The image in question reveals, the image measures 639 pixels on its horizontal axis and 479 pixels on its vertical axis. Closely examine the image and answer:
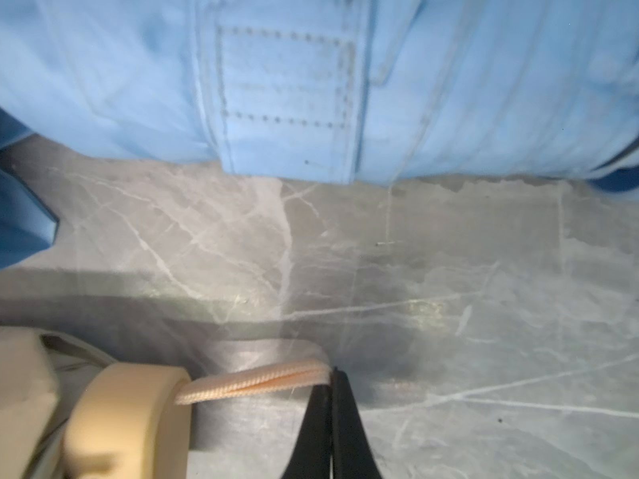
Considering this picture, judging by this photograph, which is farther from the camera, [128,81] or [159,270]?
[159,270]

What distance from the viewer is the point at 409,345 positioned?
9.9 cm

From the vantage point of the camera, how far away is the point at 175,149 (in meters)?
0.067

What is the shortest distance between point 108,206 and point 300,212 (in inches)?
2.72

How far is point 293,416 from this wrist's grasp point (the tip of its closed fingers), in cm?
2.4

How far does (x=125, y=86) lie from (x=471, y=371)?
0.129 meters

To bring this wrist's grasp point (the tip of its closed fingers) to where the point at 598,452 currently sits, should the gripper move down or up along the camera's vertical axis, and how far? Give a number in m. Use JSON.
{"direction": "down", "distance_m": 0.028}

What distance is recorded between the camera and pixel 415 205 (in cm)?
9.2

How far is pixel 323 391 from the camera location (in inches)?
3.25

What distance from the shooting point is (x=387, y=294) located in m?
0.097

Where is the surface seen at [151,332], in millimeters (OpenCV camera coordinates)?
(-63, 33, 106)

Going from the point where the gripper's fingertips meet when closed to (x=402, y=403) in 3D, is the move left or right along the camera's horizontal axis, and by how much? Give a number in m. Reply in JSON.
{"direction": "right", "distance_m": 0.026}

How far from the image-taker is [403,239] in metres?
0.094

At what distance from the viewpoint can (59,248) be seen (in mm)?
104

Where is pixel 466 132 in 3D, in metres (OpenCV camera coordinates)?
(0.031, -0.021, 0.055)

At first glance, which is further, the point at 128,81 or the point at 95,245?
the point at 95,245

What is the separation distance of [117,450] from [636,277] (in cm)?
17.6

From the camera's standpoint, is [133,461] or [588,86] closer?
[588,86]

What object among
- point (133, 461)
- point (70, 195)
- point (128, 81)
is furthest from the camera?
point (70, 195)

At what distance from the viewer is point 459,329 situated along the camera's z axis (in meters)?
0.097

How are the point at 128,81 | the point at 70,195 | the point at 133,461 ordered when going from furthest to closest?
1. the point at 70,195
2. the point at 133,461
3. the point at 128,81

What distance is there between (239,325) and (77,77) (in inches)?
3.10

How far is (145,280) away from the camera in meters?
0.103

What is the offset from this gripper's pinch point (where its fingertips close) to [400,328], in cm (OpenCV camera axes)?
(2.4, -1.9, 0.3)

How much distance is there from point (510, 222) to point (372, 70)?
7.3 centimetres

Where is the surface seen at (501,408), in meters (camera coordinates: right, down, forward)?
(0.069, 0.060, 0.099)

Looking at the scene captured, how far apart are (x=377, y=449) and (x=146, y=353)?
0.096 metres
